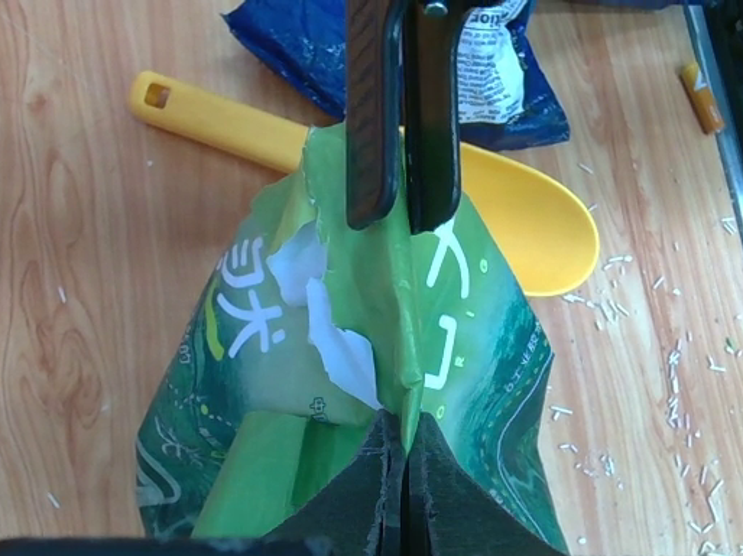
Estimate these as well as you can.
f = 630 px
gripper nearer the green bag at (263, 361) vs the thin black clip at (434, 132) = green bag
